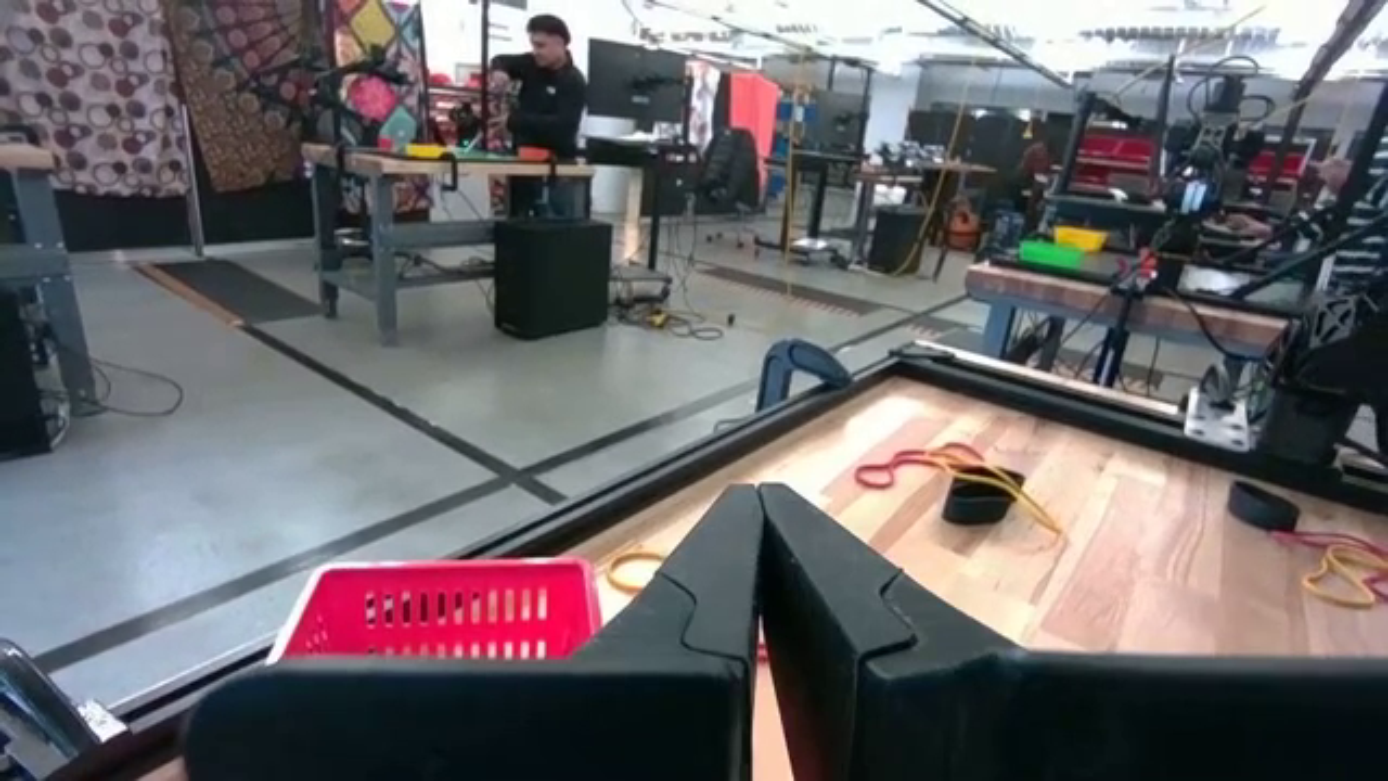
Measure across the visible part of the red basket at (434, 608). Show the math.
Actual size ~ 11.3 cm
Edge pixels: (290, 612), (598, 607)
Size in the image = sqrt((598 - 290)**2 + (612 - 607)**2) = 308 px
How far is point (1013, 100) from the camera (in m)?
4.707
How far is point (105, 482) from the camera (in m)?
2.011
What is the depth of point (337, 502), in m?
2.058
